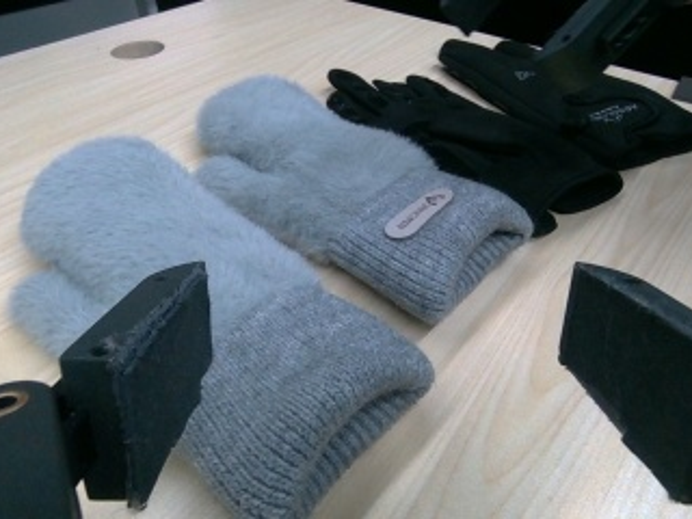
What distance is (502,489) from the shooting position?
0.517 feet

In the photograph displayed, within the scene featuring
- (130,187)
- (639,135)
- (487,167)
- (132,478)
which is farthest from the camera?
(639,135)

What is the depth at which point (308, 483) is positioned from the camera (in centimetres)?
14.4

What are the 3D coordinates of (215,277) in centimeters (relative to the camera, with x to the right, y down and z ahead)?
(-5.3, 0.7, 19.1)

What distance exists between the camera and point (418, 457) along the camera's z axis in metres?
0.166

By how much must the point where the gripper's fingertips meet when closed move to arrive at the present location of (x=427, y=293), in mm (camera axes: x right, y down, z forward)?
(23, 6, 74)

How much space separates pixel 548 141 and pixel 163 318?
11.06 inches

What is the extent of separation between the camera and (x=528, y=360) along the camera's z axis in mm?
195

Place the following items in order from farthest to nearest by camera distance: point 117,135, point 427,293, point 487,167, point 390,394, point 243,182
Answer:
point 117,135, point 487,167, point 243,182, point 427,293, point 390,394

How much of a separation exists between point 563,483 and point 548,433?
0.70 inches

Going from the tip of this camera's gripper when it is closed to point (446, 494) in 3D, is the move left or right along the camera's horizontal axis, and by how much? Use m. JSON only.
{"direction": "right", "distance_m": 0.024}

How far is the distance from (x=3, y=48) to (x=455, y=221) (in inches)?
63.25

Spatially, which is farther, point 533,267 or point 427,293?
point 533,267

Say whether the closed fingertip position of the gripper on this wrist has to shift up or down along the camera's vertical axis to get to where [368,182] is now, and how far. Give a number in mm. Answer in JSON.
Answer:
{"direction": "up", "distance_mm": 45}

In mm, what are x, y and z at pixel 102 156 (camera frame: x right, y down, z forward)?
(-121, -51, 233)

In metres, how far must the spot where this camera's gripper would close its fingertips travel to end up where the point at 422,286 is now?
0.077

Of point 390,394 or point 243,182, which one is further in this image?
point 243,182

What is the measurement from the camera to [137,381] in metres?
0.068

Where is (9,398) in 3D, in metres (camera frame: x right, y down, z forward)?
(-0.046, 0.019, 0.064)

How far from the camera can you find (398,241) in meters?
0.198

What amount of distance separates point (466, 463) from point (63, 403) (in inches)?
5.43

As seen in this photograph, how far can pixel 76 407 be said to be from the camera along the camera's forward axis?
66mm

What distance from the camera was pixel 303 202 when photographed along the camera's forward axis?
0.226 meters

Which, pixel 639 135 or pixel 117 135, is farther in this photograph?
pixel 117 135

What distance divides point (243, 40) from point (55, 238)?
1.077 ft

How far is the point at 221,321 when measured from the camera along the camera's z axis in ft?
0.571

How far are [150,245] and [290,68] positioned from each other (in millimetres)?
265
